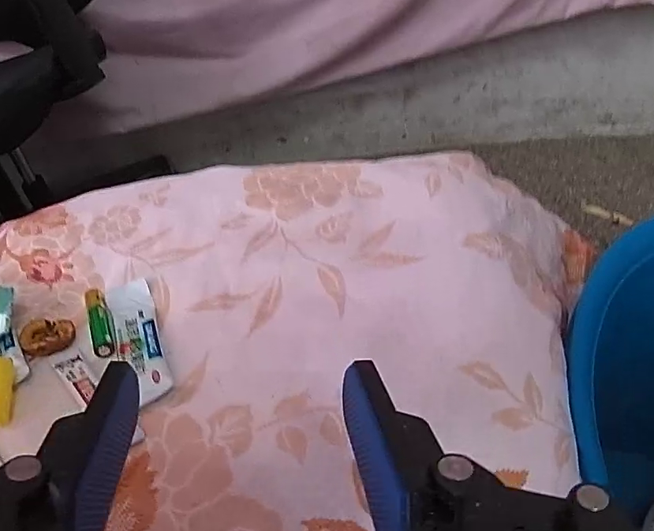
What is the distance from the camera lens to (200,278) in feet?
0.761

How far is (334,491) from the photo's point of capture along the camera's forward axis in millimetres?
140

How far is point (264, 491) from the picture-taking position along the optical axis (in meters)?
0.143

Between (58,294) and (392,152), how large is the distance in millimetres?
1018

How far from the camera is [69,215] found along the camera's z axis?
0.282 meters

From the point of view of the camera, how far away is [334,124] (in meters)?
1.106

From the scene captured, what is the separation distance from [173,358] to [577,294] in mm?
238

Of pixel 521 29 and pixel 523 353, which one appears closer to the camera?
pixel 523 353

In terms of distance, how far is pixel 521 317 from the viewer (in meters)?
0.189

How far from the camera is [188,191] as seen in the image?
0.924 ft

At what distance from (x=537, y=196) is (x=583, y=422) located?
35.67 inches

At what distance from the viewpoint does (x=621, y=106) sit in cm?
103.6

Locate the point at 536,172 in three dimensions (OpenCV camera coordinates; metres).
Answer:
(0.494, -0.208, 1.042)

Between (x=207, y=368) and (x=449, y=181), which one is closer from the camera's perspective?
(x=207, y=368)

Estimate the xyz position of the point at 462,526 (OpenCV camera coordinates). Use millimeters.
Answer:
(23, 41, 67)

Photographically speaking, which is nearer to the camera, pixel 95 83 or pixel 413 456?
pixel 413 456

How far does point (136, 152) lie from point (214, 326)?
1.072m

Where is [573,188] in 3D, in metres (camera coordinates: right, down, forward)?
(0.568, -0.166, 0.989)

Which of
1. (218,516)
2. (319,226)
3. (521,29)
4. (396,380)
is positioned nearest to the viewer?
(218,516)

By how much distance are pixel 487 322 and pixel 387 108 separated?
972 millimetres

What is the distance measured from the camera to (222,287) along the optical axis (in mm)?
226

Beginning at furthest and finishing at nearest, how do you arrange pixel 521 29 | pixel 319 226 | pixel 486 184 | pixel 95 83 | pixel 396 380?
pixel 521 29, pixel 95 83, pixel 486 184, pixel 319 226, pixel 396 380

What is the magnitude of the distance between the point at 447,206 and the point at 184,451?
16.8 centimetres
